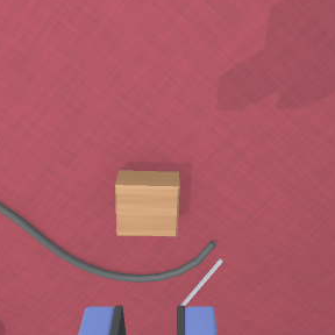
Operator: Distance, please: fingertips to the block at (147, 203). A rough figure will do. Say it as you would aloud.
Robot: Four inches
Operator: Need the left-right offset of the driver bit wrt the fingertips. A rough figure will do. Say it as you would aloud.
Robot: One inch right
